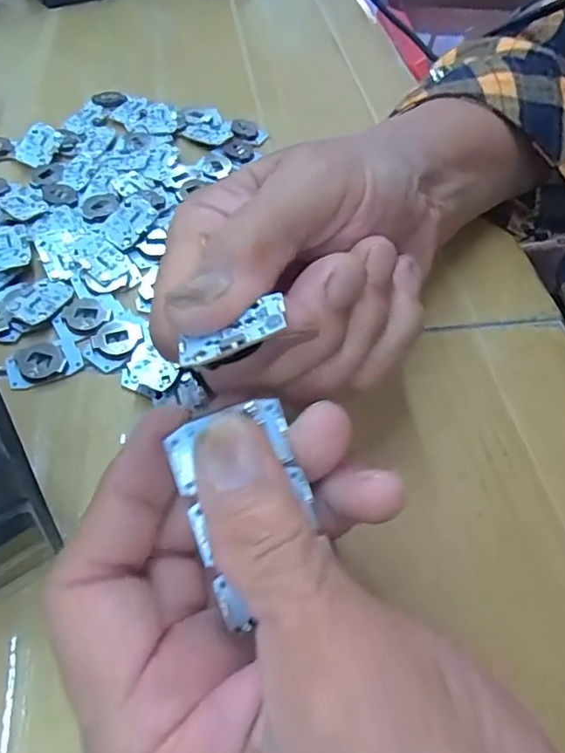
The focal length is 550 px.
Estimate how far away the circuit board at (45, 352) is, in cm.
23.0
